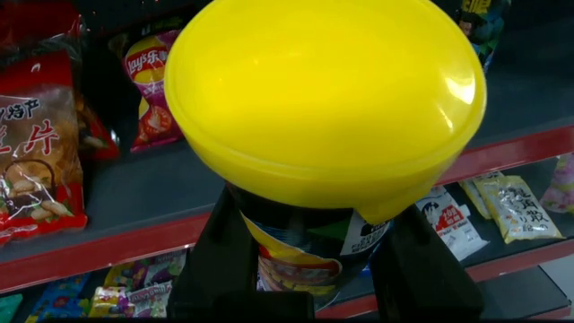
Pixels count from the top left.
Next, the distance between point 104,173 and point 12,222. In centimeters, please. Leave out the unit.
12.3
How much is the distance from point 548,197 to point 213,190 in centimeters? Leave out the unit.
84.5
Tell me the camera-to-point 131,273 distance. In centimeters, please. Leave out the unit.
76.1
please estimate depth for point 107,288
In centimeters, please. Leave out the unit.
72.5
